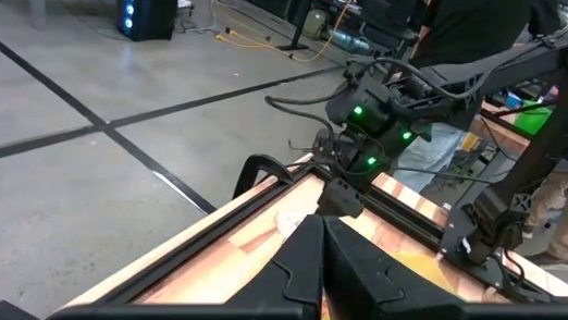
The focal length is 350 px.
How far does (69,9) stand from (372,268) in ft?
14.099

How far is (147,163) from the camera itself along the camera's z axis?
1.981 metres

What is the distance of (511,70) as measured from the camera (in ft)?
1.538

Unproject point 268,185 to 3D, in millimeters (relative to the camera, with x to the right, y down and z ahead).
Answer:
(-30, 49, 668)

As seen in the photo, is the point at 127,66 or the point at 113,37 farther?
the point at 113,37

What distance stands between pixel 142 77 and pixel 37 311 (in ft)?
6.773

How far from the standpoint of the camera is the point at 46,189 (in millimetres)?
1598

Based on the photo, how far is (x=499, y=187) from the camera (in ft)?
2.043

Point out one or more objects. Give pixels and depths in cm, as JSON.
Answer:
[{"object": "blue-lit computer", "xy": [148, 4], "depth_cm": 333.9}]

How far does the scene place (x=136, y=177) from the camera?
1.859m

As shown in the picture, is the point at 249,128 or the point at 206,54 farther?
the point at 206,54

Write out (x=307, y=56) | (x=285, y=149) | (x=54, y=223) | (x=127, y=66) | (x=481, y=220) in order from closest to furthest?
(x=481, y=220) < (x=54, y=223) < (x=285, y=149) < (x=127, y=66) < (x=307, y=56)

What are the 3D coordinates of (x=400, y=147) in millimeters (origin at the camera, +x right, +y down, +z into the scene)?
(165, -17, 493)

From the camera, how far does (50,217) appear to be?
4.868ft

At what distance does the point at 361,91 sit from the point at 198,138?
202.0 centimetres

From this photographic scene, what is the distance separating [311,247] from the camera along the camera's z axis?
80 mm

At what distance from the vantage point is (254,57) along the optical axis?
13.933ft

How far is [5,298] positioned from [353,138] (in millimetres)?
1313
